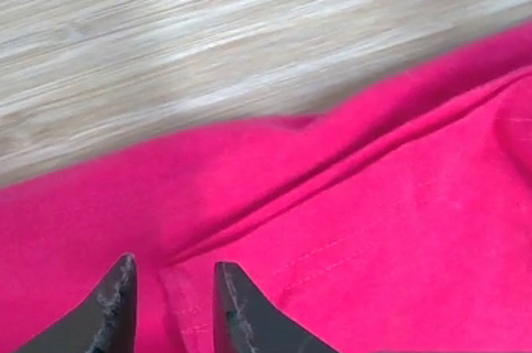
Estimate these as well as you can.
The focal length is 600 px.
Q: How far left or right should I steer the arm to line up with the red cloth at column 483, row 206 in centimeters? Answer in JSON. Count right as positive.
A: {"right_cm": 10.0}
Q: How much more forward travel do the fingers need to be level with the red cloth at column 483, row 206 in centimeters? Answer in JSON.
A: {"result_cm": 4.2}
